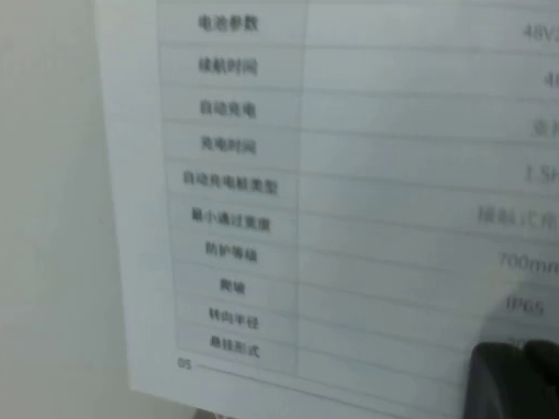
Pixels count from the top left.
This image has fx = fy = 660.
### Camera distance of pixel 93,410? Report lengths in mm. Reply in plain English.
Pixel 93,410 has a depth from the camera of 401 millimeters.

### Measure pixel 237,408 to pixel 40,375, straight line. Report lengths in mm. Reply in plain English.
The real-world distance between pixel 237,408 and pixel 40,375 is approximately 244 millimeters.

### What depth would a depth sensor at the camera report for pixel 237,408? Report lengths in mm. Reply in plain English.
From the viewpoint of this photo, pixel 237,408 is 157 millimeters away.

